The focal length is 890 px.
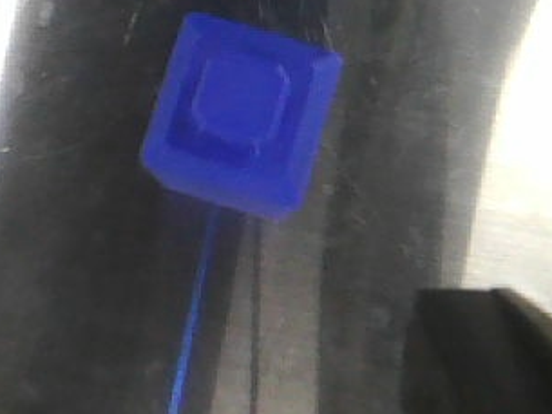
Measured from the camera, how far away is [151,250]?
1.003 ft

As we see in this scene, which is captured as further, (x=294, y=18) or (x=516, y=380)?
(x=294, y=18)

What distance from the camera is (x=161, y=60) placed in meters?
0.311

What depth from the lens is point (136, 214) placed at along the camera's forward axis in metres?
0.306

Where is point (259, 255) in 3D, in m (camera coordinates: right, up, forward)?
(-0.006, -0.016, 0.308)

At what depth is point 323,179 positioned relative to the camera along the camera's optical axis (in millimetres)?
311

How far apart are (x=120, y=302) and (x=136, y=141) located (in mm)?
55

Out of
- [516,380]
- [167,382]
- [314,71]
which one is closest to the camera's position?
[516,380]

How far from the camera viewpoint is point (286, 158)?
0.862 feet

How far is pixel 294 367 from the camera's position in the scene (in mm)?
306

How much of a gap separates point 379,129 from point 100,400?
131 mm

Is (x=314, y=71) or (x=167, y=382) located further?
(x=167, y=382)

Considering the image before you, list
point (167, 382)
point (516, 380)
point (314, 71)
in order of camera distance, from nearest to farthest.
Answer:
1. point (516, 380)
2. point (314, 71)
3. point (167, 382)

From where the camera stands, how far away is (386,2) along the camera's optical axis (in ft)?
1.045

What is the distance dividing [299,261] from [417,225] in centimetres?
4.1

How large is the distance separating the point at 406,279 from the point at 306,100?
0.081 meters

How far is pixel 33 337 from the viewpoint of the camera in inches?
11.84

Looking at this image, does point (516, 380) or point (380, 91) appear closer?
point (516, 380)

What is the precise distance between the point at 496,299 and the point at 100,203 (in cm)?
21.0

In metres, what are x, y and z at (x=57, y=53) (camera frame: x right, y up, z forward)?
(-0.078, 0.055, 0.309)

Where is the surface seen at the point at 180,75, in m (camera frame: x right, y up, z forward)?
(-0.028, 0.039, 0.262)

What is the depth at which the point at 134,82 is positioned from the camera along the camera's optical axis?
310 mm

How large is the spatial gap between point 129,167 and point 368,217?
83 millimetres
